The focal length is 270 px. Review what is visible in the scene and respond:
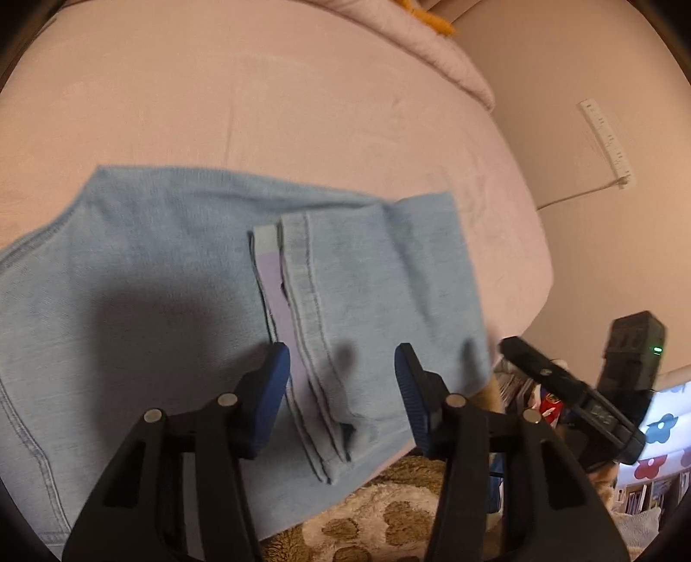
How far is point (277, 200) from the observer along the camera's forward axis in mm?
151

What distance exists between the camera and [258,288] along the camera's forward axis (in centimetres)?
13.3

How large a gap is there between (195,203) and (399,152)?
195 millimetres

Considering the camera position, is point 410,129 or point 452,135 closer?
point 410,129

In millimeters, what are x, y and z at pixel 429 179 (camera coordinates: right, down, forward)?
(87, -109, 255)

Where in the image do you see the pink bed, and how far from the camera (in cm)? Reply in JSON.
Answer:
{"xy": [259, 108], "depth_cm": 15.6}

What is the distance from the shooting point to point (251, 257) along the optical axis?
13.5 centimetres

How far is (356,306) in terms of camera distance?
15.2 cm

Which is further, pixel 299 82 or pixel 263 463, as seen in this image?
pixel 299 82

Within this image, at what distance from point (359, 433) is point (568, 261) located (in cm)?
124.4

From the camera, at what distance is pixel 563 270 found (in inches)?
35.57

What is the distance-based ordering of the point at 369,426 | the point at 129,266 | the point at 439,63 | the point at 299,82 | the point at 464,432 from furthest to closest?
1. the point at 439,63
2. the point at 299,82
3. the point at 369,426
4. the point at 129,266
5. the point at 464,432

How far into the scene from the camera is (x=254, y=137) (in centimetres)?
14.9

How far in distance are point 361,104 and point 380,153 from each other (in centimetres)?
6.8

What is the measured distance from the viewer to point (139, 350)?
0.092 m

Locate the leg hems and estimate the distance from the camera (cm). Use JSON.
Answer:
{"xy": [311, 346], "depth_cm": 13.6}

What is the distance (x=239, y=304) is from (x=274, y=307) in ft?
0.060

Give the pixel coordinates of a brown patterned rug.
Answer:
(367, 519)

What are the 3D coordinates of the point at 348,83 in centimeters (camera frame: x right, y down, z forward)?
(0.3, -21.6, 22.9)

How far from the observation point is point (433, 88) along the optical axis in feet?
1.291
